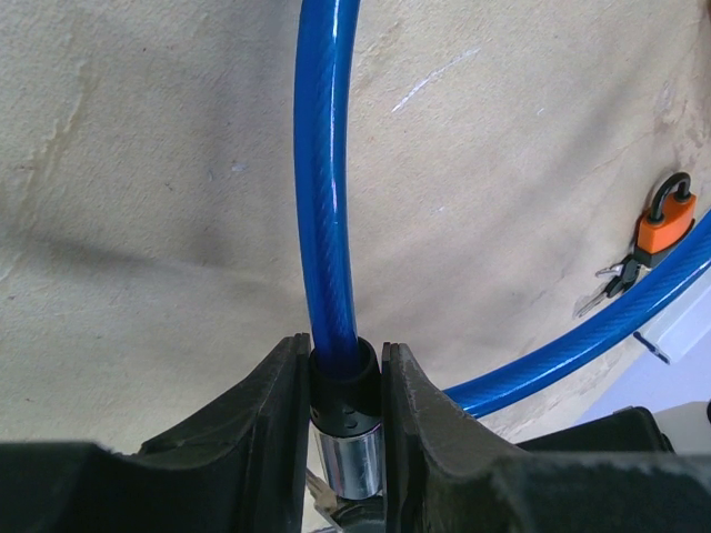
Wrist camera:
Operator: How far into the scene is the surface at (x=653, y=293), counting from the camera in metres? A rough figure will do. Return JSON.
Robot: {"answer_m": 0.16}
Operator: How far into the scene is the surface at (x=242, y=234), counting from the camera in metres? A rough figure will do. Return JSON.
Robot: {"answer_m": 0.15}
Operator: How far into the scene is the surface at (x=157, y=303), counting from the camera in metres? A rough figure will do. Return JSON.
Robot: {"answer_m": 0.15}
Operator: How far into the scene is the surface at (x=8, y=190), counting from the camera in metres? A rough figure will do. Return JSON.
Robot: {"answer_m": 0.11}
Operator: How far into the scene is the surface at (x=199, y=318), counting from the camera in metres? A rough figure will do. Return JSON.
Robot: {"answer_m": 0.16}
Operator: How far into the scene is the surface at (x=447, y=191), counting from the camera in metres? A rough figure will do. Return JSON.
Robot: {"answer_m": 0.19}
